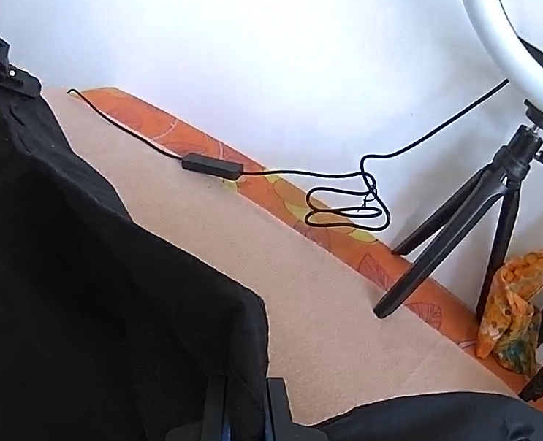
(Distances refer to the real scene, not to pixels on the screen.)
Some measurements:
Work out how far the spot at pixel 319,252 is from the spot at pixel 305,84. around 0.189 m
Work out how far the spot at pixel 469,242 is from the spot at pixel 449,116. around 0.125 m
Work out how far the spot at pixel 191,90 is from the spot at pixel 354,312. around 0.364 m
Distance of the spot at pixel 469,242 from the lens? around 0.421 m
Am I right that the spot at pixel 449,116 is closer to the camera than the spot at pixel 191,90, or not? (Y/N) Y
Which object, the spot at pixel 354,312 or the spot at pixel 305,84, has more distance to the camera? the spot at pixel 305,84
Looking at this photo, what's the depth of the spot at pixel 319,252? around 0.425 m
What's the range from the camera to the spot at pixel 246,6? around 0.488 m
